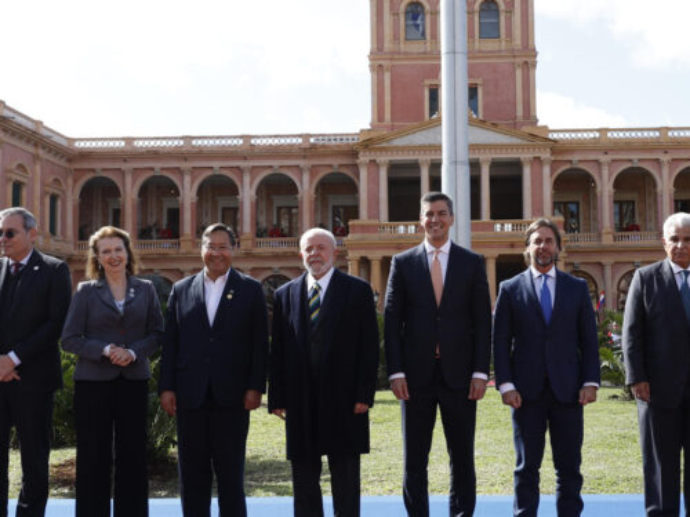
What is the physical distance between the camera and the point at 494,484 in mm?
7029

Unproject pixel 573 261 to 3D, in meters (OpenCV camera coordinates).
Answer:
(9.40, 0.11, 32.59)

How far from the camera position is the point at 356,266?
94.6ft

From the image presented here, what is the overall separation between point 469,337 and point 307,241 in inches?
42.7

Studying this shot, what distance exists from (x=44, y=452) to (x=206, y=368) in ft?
3.45

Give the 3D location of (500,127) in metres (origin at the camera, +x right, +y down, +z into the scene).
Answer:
(6.13, -5.18, 31.46)

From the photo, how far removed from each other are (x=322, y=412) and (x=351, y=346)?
40cm

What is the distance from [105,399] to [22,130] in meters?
27.6

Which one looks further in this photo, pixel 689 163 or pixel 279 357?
pixel 689 163

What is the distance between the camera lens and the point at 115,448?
475 cm

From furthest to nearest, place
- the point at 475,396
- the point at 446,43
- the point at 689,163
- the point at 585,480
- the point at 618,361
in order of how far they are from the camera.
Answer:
the point at 689,163 > the point at 618,361 > the point at 446,43 > the point at 585,480 > the point at 475,396

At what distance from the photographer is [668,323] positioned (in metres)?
4.47

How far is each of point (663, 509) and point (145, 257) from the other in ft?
104

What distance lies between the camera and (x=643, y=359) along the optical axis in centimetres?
454

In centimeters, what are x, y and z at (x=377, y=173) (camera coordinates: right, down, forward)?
(131, -345, 3250)

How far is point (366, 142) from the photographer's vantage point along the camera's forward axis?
105ft

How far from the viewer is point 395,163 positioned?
107 feet

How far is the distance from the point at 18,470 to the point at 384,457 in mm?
3635

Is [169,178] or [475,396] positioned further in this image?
[169,178]

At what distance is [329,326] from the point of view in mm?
4552

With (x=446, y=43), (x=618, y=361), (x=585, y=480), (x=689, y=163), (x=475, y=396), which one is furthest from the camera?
(x=689, y=163)

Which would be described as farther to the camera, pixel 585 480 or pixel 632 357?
pixel 585 480

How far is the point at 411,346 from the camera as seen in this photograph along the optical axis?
4597mm
